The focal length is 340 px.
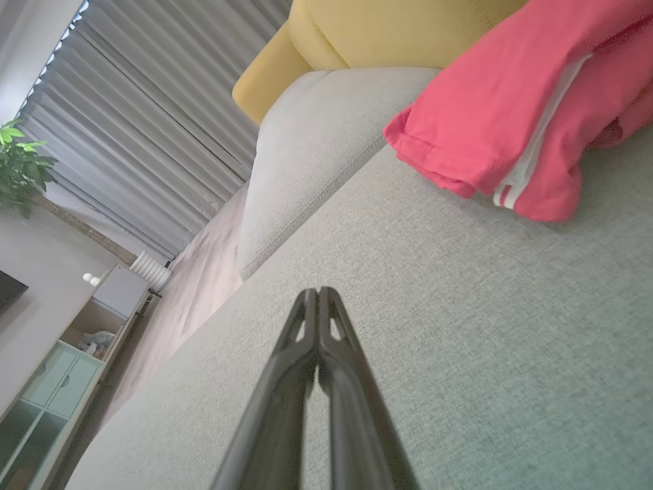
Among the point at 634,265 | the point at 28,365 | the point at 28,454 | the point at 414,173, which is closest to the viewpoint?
the point at 634,265

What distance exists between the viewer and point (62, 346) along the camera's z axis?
1.98 metres

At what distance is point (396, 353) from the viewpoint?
0.18 meters

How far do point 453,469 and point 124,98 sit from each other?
3937 mm

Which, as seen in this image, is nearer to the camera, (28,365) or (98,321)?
(28,365)

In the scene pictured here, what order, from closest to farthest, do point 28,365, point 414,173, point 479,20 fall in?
point 414,173
point 479,20
point 28,365

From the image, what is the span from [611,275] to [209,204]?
3899 millimetres

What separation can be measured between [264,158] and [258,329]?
0.91 metres

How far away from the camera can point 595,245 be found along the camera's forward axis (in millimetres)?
152

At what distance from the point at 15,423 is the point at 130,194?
2.50 metres

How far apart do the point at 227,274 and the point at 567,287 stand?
1.91m

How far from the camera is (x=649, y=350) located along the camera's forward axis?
0.12 meters

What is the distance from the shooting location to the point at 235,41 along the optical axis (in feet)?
10.30

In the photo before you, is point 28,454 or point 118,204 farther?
point 118,204

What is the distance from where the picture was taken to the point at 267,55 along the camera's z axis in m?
2.50

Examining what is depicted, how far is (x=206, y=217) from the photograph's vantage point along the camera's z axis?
379.3 centimetres

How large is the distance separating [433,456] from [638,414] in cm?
7.6

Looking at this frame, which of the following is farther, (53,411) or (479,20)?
(53,411)

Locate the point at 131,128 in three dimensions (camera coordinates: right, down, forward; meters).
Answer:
(-1.927, -1.154, 3.315)

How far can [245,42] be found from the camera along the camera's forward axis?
3154 mm

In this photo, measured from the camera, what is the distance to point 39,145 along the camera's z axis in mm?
2929

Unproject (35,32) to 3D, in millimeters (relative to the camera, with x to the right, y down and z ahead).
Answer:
(-2513, -1848, 2829)

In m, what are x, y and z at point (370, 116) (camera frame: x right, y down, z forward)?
(0.078, -0.229, 0.621)
